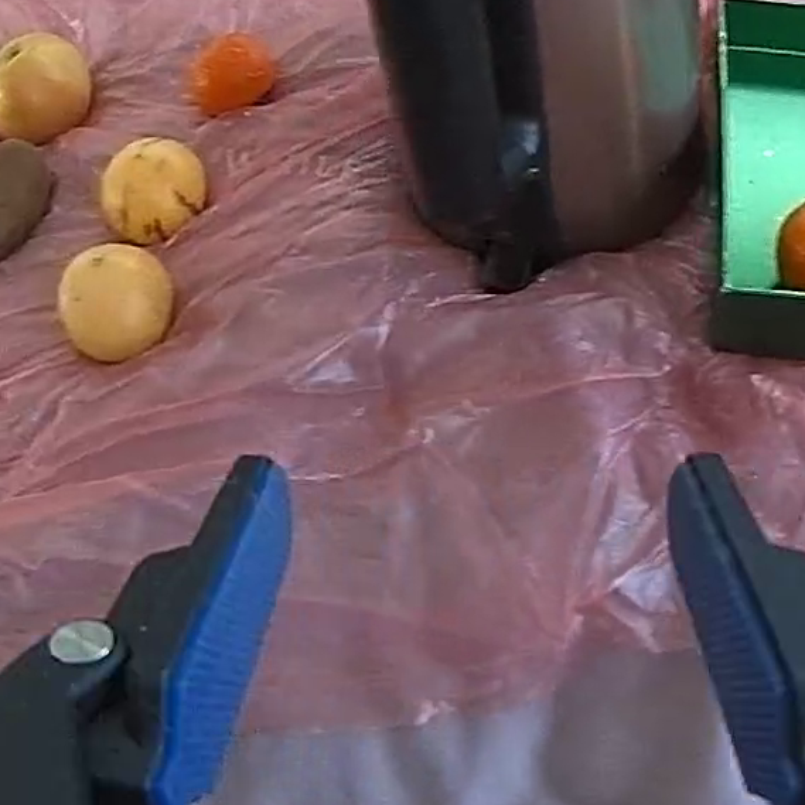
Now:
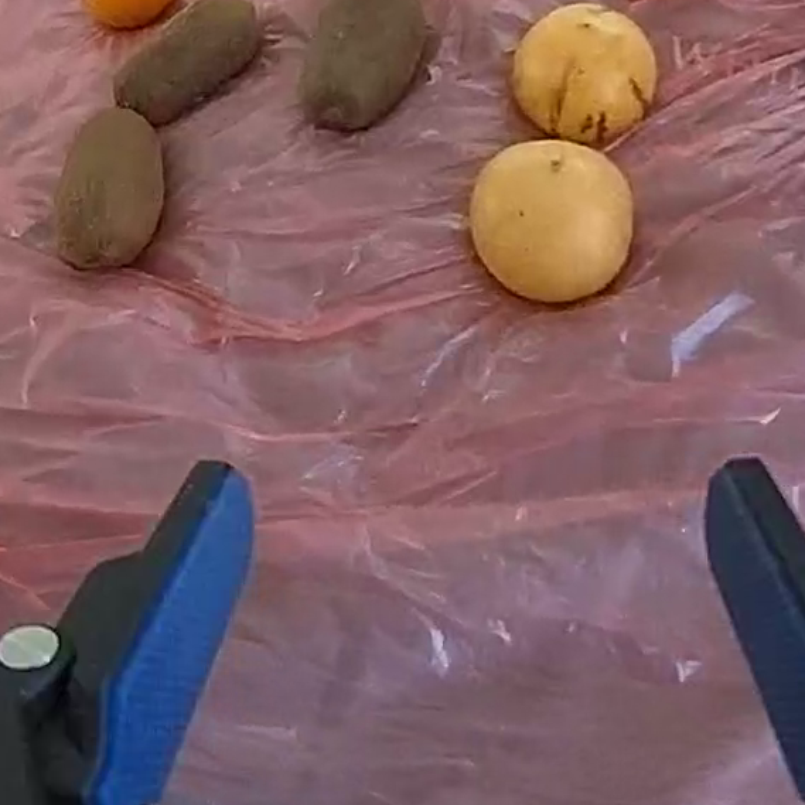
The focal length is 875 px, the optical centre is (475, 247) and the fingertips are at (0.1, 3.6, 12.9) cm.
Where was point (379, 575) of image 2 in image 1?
out of view
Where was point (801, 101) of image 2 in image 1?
[322, 181]
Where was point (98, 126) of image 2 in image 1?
out of view
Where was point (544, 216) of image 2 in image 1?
[91, 300]
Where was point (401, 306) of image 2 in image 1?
[19, 377]
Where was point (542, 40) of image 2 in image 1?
[112, 172]
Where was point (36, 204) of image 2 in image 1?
out of view
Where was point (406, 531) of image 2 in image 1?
[2, 518]
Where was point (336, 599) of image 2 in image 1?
out of view
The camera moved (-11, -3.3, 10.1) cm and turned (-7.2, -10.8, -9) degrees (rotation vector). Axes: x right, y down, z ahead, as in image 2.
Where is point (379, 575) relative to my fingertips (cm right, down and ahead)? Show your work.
Same point in image 1: out of view, so can't triangulate
Depth ~ 20.0 cm
Right of the camera ~ -2.3 cm
Down from the camera ~ 7.9 cm
Offset = (right, down, depth) - fingertips = (-2.3, 7.9, 20.0) - (0.1, 3.6, 12.9) = (-2.4, 4.3, 7.1) cm
If I closed now, would that point be between the fingertips? no
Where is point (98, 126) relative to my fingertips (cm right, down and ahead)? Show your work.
Same point in image 1: out of view, so can't triangulate
Depth ~ 31.5 cm
Right of the camera ~ -14.6 cm
Down from the camera ~ -4.7 cm
Offset = (right, down, depth) - fingertips = (-14.6, -4.7, 31.5) - (0.1, 3.6, 12.9) = (-14.7, -8.3, 18.6) cm
If I closed now, would that point be between the fingertips? no
